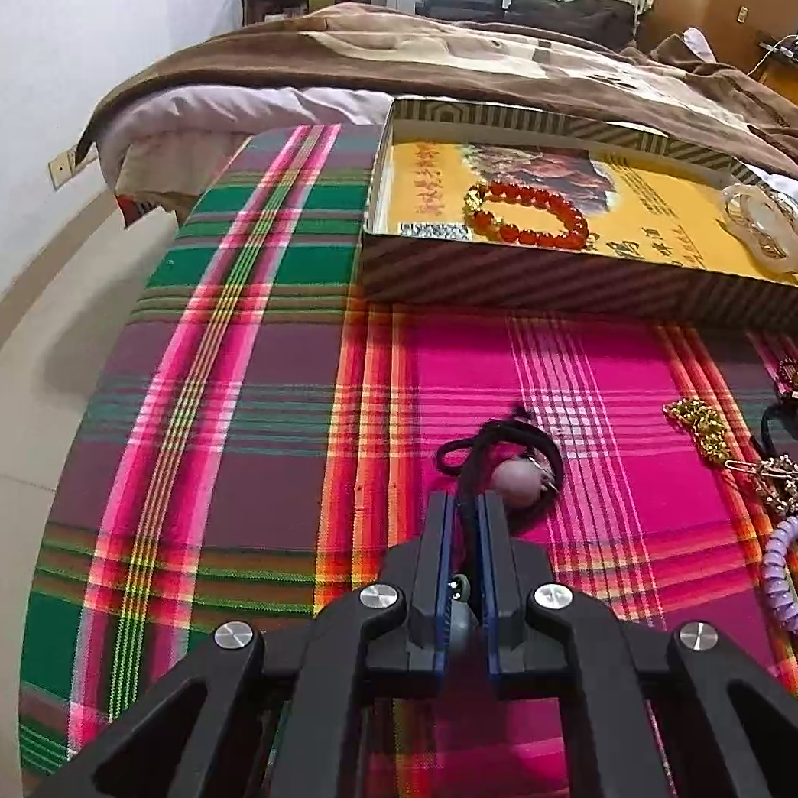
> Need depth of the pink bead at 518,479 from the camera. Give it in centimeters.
13.9 cm
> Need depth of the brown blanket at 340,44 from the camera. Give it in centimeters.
71.4 cm
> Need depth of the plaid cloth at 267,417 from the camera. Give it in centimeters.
15.4 cm
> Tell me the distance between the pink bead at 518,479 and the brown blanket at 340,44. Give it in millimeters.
929 mm
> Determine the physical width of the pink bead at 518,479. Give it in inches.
0.6 in
